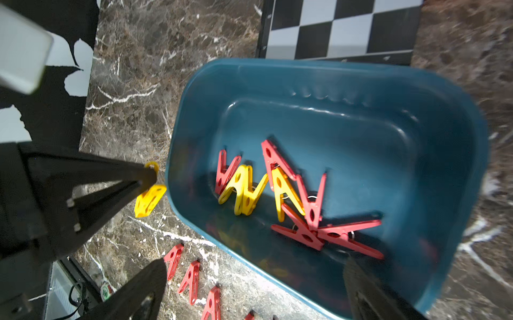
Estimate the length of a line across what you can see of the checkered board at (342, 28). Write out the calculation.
Physical span ~ 13.9 cm
Opposite edges: (263, 25), (416, 32)
Span in the image = sqrt((416 - 263)**2 + (32 - 25)**2) = 153 px
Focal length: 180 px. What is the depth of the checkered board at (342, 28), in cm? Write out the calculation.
Depth = focal length * physical span / span in the image = 180 * 13.9 / 153 = 16.4 cm
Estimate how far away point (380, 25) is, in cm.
15.0
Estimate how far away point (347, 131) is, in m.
0.181
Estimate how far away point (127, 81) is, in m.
0.376
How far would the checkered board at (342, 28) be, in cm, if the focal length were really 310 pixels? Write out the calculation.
Depth = focal length * physical span / span in the image = 310 * 13.9 / 153 = 28.2 cm
